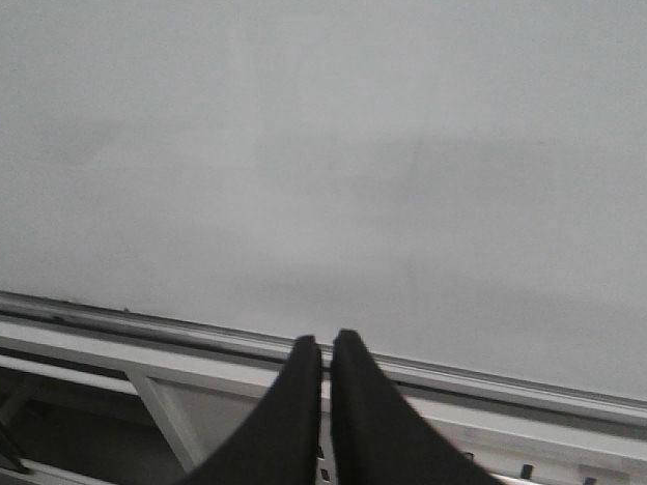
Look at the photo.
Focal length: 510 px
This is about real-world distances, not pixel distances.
Q: Let me check the distance from pixel (x=425, y=124) to pixel (x=315, y=312).
A: 0.139m
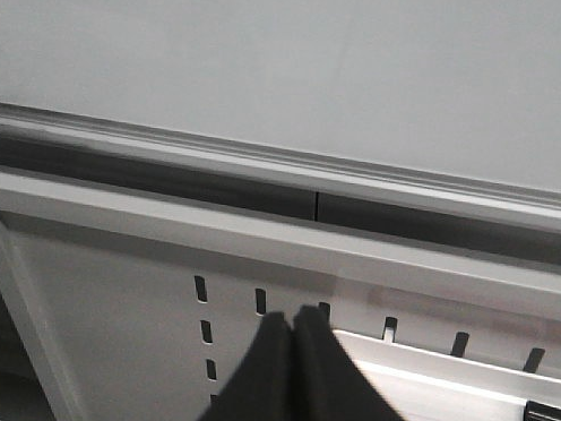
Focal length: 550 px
Q: Let me check the distance from pixel (x=412, y=343) to pixel (x=184, y=182).
A: 0.164m
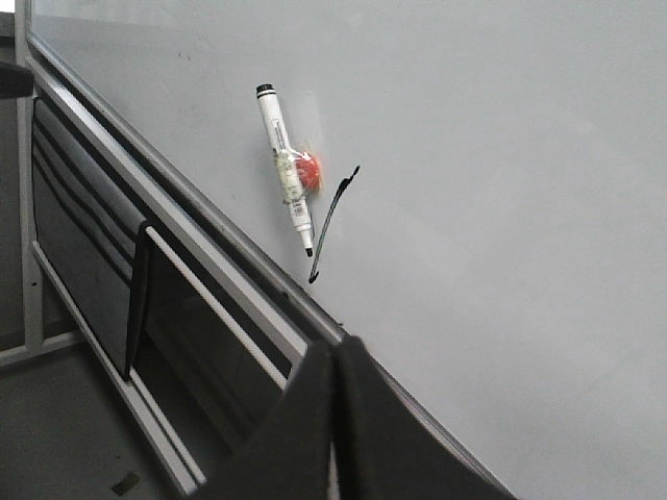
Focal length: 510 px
Q: Let me check the distance from pixel (x=101, y=289) to pixel (x=16, y=255).
A: 0.411m
